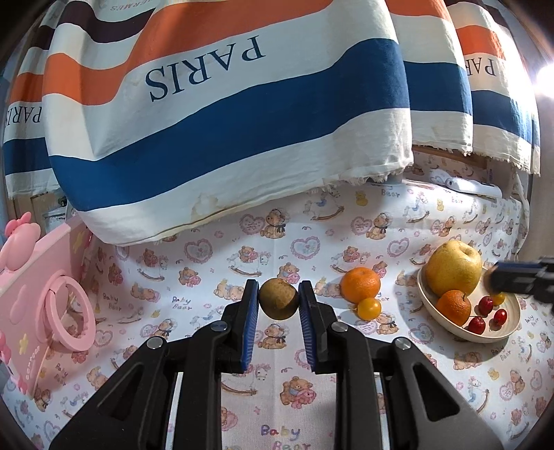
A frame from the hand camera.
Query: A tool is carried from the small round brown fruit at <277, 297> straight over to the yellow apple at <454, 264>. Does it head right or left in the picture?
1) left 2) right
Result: 2) right
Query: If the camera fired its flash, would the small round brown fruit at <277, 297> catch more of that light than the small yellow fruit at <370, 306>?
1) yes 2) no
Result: 1) yes
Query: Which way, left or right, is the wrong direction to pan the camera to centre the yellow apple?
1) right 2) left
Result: 2) left
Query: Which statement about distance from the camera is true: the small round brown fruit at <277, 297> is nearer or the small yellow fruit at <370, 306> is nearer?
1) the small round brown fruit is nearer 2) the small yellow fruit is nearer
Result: 1) the small round brown fruit is nearer
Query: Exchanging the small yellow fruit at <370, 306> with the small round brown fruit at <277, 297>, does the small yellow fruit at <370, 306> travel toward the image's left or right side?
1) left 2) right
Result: 1) left
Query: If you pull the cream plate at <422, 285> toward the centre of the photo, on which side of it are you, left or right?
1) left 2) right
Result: 1) left
